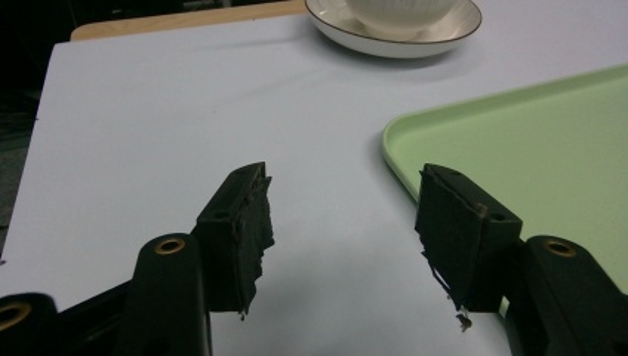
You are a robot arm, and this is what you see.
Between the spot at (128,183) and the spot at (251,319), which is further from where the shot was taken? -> the spot at (128,183)
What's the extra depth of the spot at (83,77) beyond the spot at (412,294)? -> 11.8 cm
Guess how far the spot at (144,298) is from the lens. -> 5.6 cm
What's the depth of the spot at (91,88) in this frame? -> 27.0 cm
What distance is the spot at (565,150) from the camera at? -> 23.4 cm
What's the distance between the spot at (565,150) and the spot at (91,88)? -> 37.9 cm
